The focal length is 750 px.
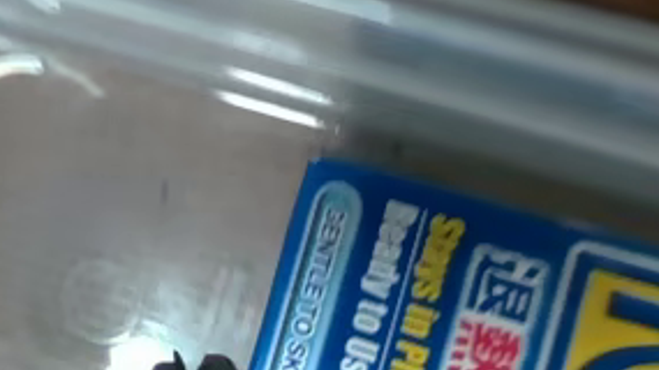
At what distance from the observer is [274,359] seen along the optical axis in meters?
0.139

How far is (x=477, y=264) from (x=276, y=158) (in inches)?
2.22

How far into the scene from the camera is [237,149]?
175 mm

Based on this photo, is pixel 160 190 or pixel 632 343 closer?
pixel 632 343

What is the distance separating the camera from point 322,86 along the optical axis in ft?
0.571

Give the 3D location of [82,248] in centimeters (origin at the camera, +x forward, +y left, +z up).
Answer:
(17.7, 6.0, -1.6)

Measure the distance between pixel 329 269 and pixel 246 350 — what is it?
4.7 centimetres

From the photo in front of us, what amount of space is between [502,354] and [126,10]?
0.113 meters

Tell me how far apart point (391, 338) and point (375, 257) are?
1.4 centimetres

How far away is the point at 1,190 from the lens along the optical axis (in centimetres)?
17.8

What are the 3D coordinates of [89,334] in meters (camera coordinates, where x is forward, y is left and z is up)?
(0.176, 0.058, -0.036)

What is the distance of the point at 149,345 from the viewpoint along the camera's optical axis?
0.577ft

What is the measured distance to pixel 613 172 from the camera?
171 millimetres

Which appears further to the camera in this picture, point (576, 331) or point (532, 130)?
point (532, 130)

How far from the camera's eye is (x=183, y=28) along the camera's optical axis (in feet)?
0.576

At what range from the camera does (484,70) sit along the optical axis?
0.564 feet

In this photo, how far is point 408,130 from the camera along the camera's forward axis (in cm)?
17.3

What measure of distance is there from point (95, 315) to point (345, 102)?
0.078 meters

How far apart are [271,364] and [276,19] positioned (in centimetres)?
7.9

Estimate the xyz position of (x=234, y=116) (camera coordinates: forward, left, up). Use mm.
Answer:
(175, 23, 16)

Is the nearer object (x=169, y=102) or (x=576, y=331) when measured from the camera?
(x=576, y=331)
